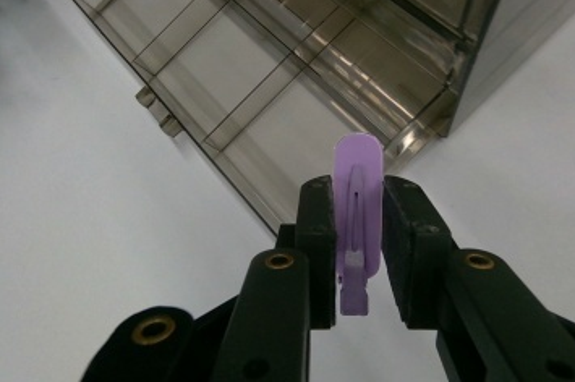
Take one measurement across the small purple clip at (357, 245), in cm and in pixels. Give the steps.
True span ≈ 4.7 cm
Opposite edges: (357, 133), (357, 314)
Span in the image = 314 − 133 = 181 px
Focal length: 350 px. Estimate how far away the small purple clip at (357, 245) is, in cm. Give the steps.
Distance from the camera = focal length × true span / span in the image = 350 × 4.7 / 181 = 9.1 cm
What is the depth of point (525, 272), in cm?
15.3
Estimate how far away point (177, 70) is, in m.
0.212
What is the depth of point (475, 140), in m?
0.170
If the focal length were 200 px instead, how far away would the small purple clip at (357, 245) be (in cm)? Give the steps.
Distance from the camera = focal length × true span / span in the image = 200 × 4.7 / 181 = 5.2 cm
